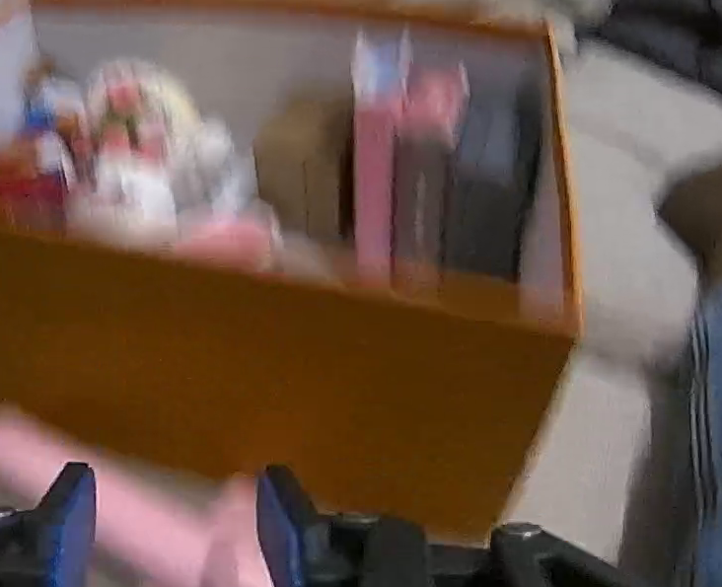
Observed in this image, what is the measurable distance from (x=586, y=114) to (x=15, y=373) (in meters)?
0.425

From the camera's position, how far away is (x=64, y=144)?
13.88 inches

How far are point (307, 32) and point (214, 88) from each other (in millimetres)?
66

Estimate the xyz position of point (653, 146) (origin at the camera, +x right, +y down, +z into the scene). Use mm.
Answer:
(216, -104, 498)

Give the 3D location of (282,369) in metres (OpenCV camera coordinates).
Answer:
(-0.023, 0.023, 0.219)

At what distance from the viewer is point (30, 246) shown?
0.682 feet

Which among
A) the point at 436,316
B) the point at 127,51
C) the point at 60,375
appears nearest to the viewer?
the point at 436,316

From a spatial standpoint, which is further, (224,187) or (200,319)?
(224,187)

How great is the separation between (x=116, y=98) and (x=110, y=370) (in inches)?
6.61

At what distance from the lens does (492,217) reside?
1.055 feet

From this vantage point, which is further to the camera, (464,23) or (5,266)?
(464,23)

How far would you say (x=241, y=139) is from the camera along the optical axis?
16.44 inches

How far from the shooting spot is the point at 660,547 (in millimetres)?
269

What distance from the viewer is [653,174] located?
1.560 ft

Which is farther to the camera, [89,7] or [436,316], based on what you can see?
[89,7]

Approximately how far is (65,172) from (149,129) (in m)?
0.047

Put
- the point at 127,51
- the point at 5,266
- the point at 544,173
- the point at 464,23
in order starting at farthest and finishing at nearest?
the point at 127,51 > the point at 464,23 > the point at 544,173 > the point at 5,266

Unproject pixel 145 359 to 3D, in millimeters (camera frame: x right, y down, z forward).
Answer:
(-69, 22, 231)

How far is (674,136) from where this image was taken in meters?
0.514

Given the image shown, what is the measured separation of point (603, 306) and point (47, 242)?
0.291 metres

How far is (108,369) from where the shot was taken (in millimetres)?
239

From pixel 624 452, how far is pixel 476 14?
21.7 cm

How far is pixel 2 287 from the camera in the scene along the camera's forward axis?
224mm
